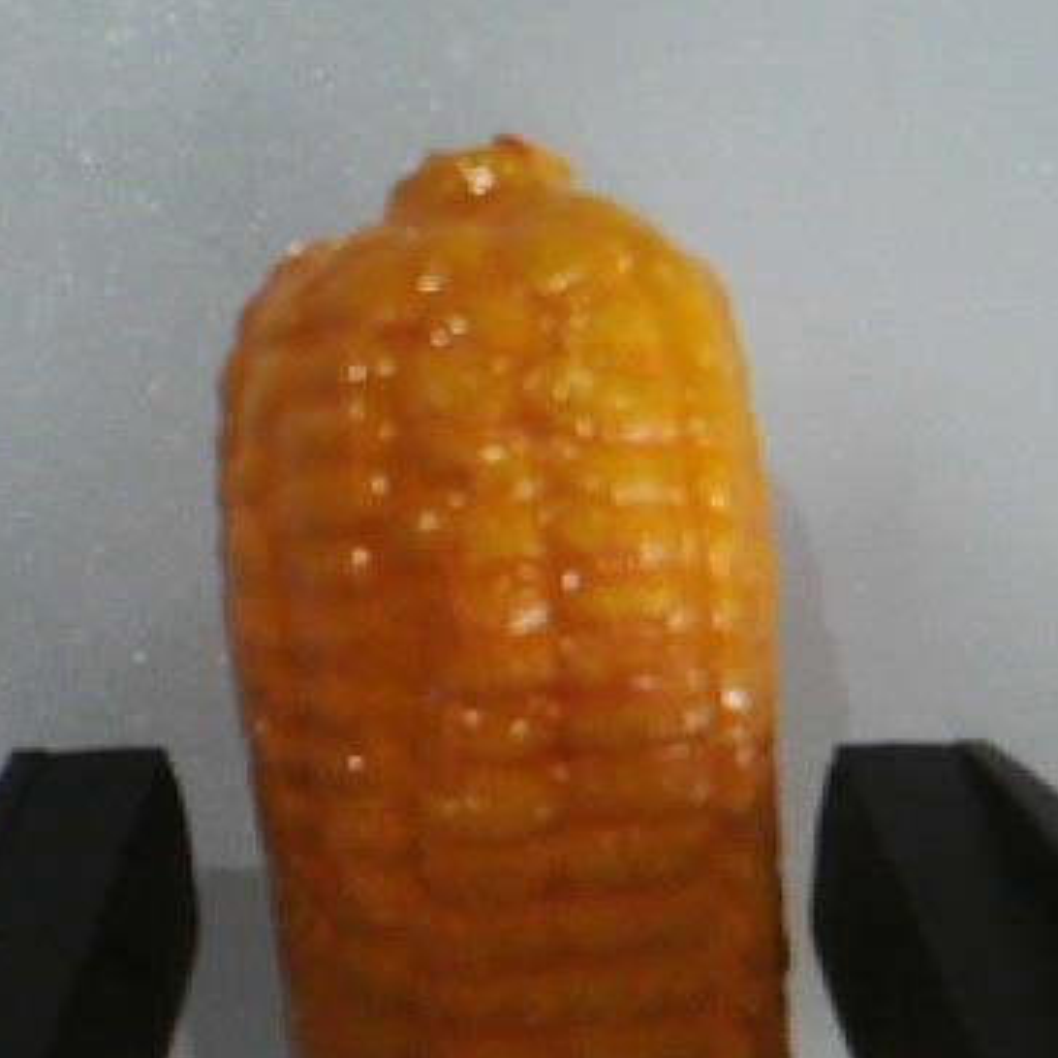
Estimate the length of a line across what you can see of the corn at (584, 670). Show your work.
Actual size ≈ 3.9 cm
Opposite edges: (238, 679), (772, 666)
Size in the image = √((772 - 238)² + (679 - 666)²) = 534 px
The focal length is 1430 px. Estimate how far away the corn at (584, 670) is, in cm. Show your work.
Depth = focal length · actual size / size in the image = 1430 · 3.9 / 534 = 10.4 cm
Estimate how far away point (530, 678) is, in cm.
9.6
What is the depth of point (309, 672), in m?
0.10
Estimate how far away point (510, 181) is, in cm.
10.9
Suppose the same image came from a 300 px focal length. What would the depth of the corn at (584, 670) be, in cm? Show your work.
Depth = focal length · actual size / size in the image = 300 · 3.9 / 534 = 2.2 cm
